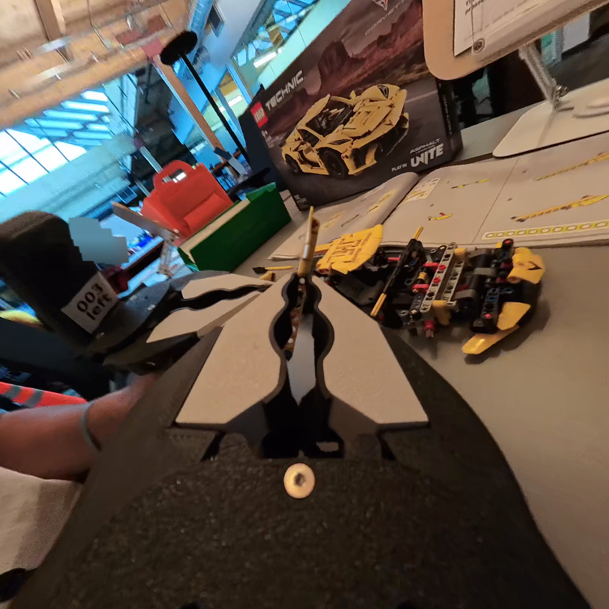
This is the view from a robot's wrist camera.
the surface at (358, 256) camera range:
23.4 cm
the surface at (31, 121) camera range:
439.3 cm
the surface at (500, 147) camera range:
37.3 cm
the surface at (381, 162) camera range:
49.5 cm
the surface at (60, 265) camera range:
16.6 cm
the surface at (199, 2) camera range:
342.4 cm
